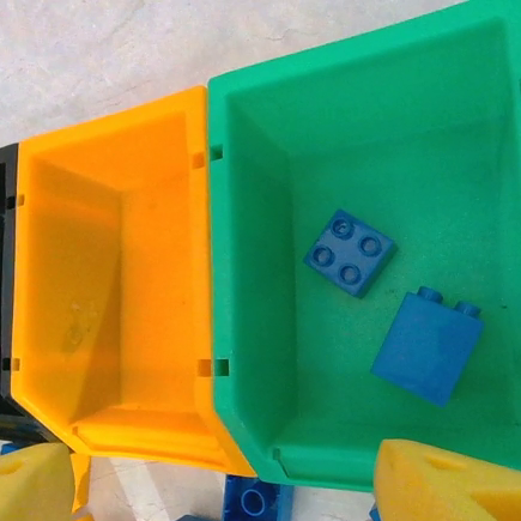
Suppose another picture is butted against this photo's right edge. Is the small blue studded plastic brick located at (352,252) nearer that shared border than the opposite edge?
yes
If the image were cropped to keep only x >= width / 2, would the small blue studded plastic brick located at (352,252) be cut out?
no
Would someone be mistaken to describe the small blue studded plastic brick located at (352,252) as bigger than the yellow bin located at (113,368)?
yes
